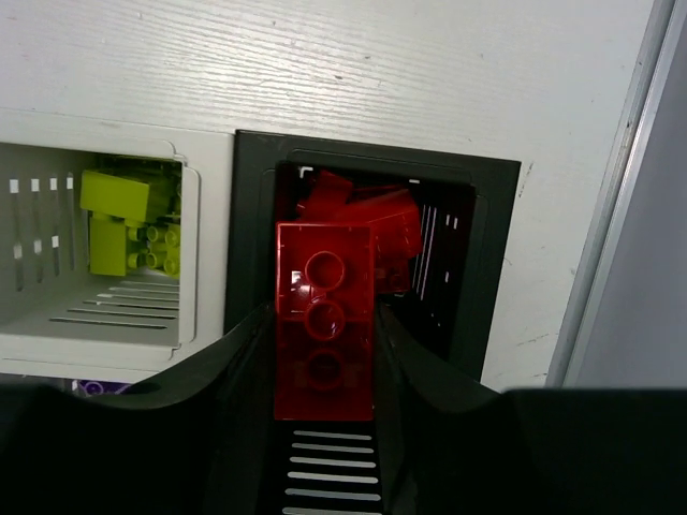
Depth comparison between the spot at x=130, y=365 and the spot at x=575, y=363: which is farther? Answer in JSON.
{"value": "spot at x=575, y=363"}
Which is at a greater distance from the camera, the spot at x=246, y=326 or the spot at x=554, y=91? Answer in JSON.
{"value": "spot at x=554, y=91"}
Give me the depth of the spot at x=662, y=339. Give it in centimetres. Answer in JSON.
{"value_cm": 29.0}
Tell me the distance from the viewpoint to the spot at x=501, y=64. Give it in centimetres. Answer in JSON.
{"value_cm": 27.1}
